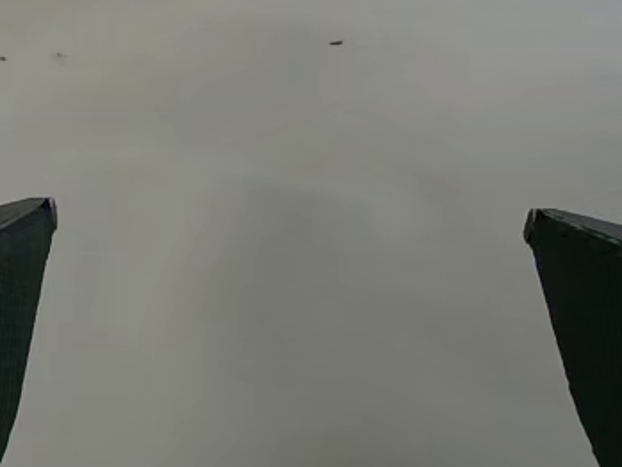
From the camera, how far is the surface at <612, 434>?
0.083 m
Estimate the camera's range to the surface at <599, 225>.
0.093 m
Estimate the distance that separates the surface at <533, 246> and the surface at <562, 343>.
0.015 m
